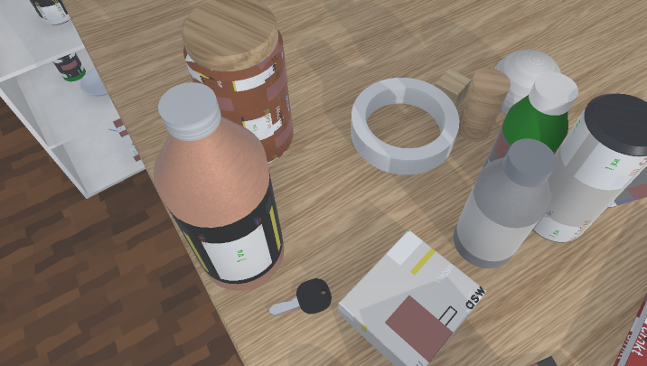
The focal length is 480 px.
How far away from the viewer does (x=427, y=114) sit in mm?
488

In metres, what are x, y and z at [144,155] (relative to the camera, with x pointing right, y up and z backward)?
(-0.171, 0.026, -0.466)

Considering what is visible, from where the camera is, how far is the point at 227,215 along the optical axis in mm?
291

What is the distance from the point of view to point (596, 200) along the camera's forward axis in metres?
0.34

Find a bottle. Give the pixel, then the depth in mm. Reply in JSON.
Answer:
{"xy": [218, 189], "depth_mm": 278}

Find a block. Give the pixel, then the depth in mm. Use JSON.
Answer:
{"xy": [454, 86], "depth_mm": 472}

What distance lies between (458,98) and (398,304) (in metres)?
0.23

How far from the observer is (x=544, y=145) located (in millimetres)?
312

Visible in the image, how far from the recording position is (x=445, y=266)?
0.37 m

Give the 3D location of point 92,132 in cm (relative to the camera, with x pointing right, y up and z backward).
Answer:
(-78.1, 17.2, -165.9)

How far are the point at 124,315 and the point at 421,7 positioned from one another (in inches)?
45.19

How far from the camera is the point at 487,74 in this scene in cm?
42.5

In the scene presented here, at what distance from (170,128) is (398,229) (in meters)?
0.23

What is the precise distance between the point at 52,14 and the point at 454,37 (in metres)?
1.04

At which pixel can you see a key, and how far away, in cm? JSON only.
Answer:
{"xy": [306, 298], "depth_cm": 38.3}

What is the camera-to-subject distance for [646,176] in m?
0.44

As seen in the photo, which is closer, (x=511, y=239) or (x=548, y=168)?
(x=548, y=168)

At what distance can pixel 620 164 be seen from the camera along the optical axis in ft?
1.01

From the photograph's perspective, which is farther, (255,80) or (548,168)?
(255,80)
